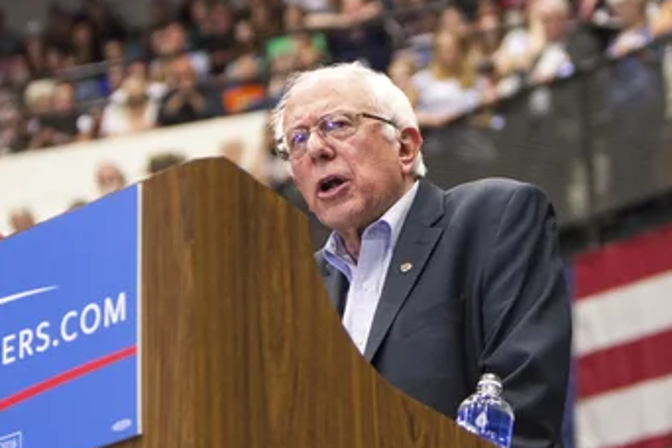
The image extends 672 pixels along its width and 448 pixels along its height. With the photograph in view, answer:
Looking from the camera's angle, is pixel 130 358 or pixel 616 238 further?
pixel 616 238

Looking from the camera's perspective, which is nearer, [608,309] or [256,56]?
[608,309]

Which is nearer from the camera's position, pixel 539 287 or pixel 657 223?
pixel 539 287

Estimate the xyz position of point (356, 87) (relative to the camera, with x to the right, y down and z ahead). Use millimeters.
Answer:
(38, -249, 3698)

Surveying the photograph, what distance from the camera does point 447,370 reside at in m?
3.44

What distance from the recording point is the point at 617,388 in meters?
9.16

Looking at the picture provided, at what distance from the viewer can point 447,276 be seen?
3.55 m

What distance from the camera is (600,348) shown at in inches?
364

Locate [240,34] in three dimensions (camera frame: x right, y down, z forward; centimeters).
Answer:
(-67, -133, 1427)

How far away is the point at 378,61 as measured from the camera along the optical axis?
12.1 metres

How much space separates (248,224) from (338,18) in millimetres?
11047

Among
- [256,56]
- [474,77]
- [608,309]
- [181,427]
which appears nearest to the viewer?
[181,427]

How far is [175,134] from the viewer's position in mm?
12096

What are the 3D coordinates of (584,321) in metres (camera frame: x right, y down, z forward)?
(1.15, 0.45, 9.35)

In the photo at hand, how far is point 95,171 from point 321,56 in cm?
159

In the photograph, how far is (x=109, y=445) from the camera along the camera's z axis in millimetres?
2571

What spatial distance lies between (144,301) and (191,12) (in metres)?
13.7

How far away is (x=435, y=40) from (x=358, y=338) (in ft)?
26.1

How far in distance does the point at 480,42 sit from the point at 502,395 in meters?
8.42

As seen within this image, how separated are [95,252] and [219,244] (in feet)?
0.57

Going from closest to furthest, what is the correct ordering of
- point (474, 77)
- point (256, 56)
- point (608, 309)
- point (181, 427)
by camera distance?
point (181, 427) → point (608, 309) → point (474, 77) → point (256, 56)

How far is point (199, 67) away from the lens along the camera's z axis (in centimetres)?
1424

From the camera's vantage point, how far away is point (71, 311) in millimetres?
2681
